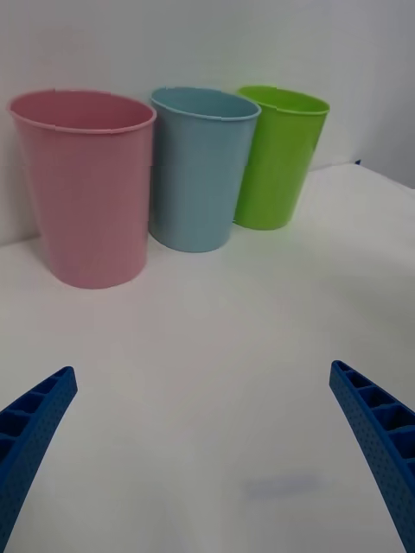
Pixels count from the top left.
> How far off is the light blue bin located at <201, 173> from whoever took this picture? Answer in a sentence.
That's 19.2 inches.
> Is the pink bin located at <86, 190> small enough across to fit a 3 inches opening?
Nope
> How long is the pink bin located at <86, 190> physically? Answer in a sentence.
It's about 10.5 inches long.
> How far away from the viewer does the pink bin located at <86, 190> sit? Answer in a sentence.
Its depth is about 15.2 inches.
